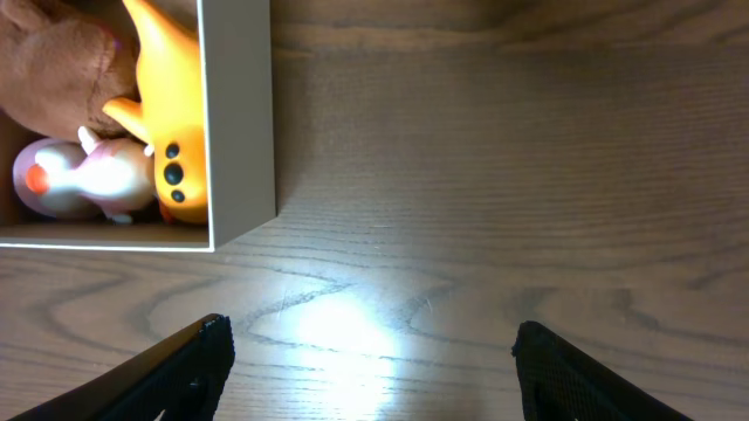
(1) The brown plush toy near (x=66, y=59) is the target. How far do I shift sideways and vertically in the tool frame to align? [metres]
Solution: left by 0.185 metres; up by 0.059 metres
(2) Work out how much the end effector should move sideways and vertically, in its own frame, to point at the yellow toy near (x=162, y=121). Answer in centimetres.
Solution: left by 13.6 centimetres; up by 2.2 centimetres
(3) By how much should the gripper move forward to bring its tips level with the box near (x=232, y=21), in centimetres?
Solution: about 17.9 centimetres
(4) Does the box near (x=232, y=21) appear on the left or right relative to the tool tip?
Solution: left
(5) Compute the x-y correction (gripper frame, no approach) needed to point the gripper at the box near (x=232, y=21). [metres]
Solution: left by 0.084 metres; up by 0.079 metres
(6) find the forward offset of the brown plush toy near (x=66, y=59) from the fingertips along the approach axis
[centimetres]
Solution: about 17.1 centimetres
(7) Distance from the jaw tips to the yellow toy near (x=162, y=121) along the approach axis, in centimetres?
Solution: about 17.1 centimetres
